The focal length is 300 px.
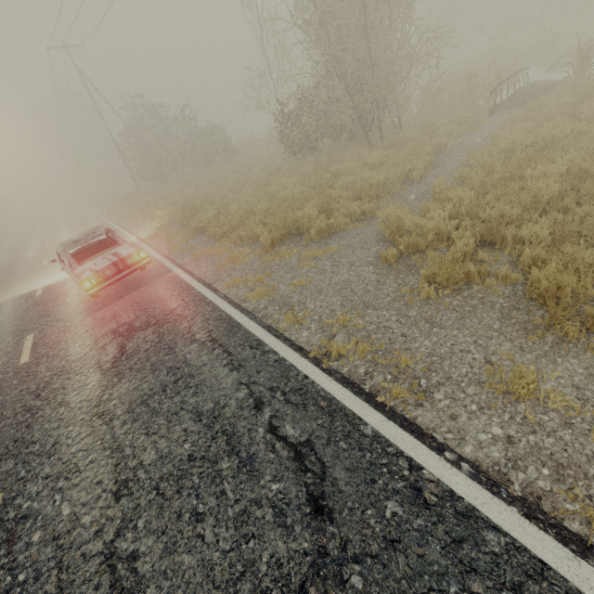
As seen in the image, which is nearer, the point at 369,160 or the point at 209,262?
the point at 209,262

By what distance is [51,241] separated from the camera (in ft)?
62.1

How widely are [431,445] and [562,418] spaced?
1.18 meters

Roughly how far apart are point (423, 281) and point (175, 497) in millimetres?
4157

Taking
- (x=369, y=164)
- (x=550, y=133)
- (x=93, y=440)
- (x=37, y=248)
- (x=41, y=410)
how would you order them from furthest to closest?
(x=37, y=248), (x=369, y=164), (x=550, y=133), (x=41, y=410), (x=93, y=440)

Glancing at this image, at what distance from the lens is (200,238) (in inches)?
412

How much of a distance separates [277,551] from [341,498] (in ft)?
2.01

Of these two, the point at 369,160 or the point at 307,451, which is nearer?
the point at 307,451

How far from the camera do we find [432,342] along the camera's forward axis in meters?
3.73

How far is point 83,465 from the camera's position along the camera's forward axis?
346 cm

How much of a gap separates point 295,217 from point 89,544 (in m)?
7.15

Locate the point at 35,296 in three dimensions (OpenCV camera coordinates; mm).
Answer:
(-8611, -15, 9789)

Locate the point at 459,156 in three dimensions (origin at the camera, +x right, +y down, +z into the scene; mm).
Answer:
(5373, -4638, 9797)

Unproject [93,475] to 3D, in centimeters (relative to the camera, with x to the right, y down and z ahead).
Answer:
(-226, 199, 330)

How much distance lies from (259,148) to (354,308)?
79.6 ft

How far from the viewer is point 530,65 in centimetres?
2147

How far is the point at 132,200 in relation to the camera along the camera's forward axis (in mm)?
23281

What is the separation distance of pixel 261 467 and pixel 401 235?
5.35 meters

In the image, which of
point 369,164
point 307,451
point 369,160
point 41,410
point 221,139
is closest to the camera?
point 307,451

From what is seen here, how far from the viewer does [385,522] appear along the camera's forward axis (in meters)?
2.23

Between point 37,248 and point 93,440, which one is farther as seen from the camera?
point 37,248
